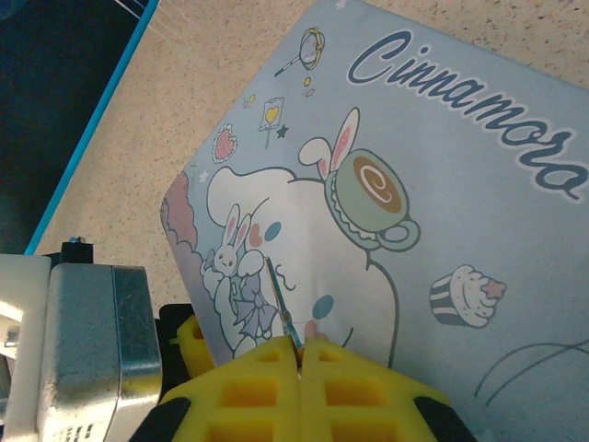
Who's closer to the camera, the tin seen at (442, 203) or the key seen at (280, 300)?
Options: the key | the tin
the tin
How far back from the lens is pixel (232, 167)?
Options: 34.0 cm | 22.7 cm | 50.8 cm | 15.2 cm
15.2 cm
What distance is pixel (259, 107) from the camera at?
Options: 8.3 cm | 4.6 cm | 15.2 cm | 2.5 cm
15.2 cm
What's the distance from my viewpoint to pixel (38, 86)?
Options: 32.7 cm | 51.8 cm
51.8 cm
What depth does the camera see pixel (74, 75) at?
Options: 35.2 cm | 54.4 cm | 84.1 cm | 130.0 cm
54.4 cm
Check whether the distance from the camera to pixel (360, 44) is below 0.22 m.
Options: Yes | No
Yes
